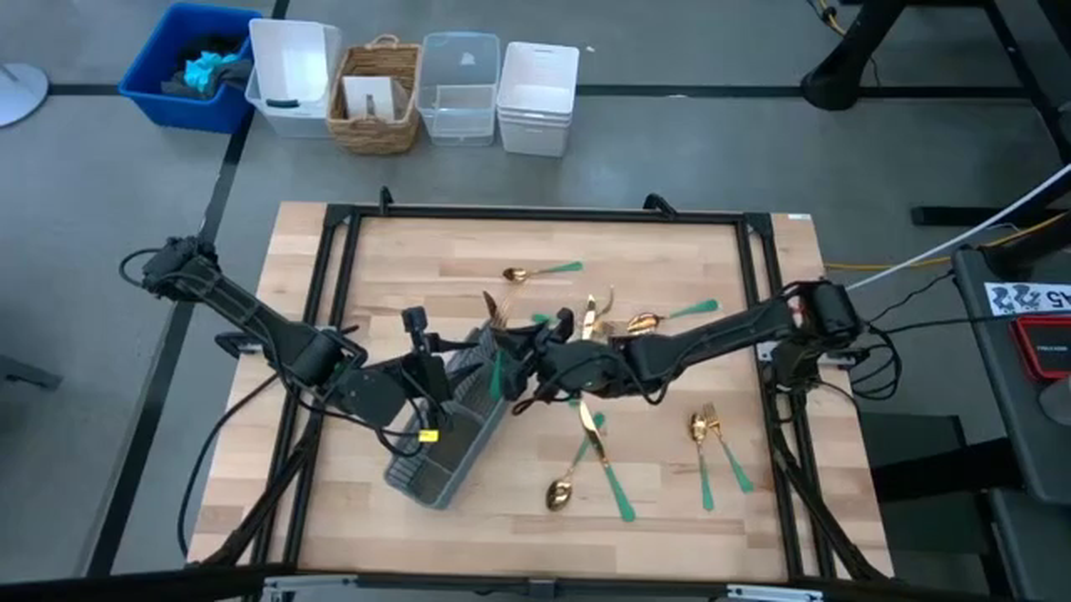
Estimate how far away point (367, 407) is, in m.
0.62
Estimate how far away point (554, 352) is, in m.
0.78
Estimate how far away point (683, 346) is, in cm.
71.9
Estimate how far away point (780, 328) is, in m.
0.66
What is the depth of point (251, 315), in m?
0.67
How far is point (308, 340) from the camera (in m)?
0.67
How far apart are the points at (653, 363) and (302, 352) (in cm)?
45.7
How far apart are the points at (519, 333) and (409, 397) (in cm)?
20.3
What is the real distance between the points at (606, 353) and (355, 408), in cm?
31.1
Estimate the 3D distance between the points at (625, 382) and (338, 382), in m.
0.37
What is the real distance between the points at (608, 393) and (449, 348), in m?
0.23
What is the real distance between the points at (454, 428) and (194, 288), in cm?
37.6
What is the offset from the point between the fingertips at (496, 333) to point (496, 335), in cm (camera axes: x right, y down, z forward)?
0.1, 0.2, -1.1
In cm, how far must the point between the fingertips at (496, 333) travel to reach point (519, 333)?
4.5
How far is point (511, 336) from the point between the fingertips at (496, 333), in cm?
4.6
